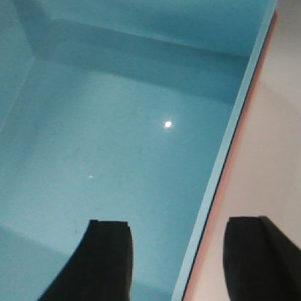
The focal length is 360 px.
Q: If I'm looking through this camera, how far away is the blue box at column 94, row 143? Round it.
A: It's roughly 34 centimeters from the lens.
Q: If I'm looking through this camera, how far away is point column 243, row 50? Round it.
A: It's roughly 32 centimeters from the lens.
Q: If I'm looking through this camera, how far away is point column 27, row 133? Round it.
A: It's roughly 36 centimeters from the lens.
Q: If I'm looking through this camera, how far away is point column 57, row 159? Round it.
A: It's roughly 34 centimeters from the lens.
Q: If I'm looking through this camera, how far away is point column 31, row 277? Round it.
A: It's roughly 31 centimeters from the lens.
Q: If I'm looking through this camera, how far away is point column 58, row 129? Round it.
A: It's roughly 35 centimeters from the lens.
